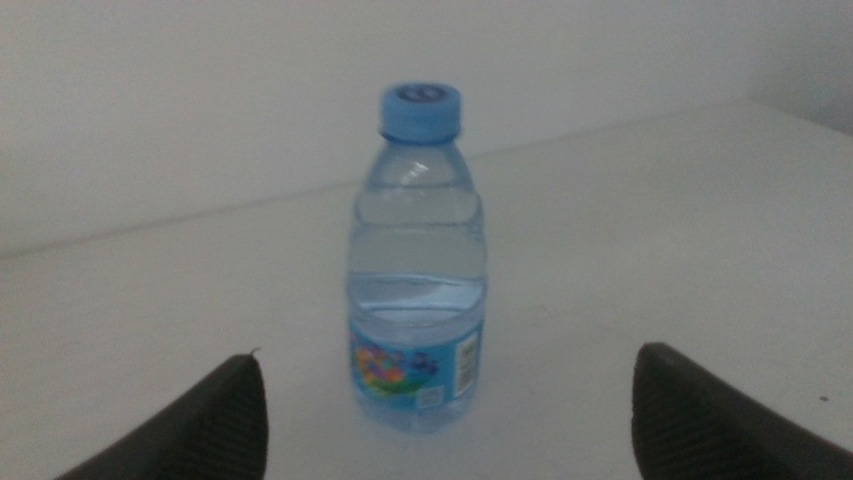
What's the actual width across the blue cap (millimetres)? Format: JSON -> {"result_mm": 29}
Could you work out the distance between the white desk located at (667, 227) and the blue cap located at (423, 110) (millimetres)? Format: JSON -> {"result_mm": 307}
